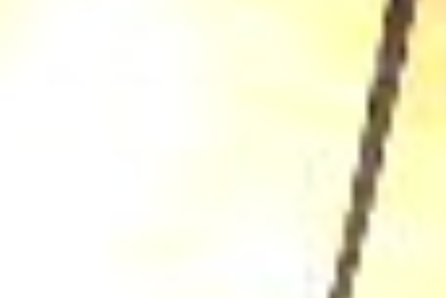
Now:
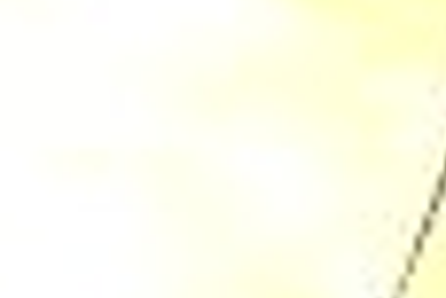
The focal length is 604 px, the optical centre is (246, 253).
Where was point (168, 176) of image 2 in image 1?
[119, 239]
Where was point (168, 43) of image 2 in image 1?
[106, 139]
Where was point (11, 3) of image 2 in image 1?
out of view
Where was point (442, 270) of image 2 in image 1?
out of view
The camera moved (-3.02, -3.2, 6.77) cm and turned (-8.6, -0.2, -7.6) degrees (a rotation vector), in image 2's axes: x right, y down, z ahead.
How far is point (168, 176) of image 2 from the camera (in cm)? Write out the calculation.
In image 1: (119, 239)
Lens distortion: small
Without the rotation = (119, 239) rotated by (8.6, 0.2, 7.6) degrees = (128, 131)
Parallax in y = 131 - 176 = -45 px
Pixels from centre = 131 - 253 = -122 px
Depth = (focal length * move down - pixels from centre * move ahead) / parallax = (604 * (-3.2) - (-122) * 6.77) / (-45) = (-1932.8 - (-825.94)) / (-45) = -1106.86 / (-45) = 24.6 cm
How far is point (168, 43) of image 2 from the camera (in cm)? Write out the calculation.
In image 1: (106, 139)
Lens distortion: too large to triangulate
Depth ~ 22.8 cm
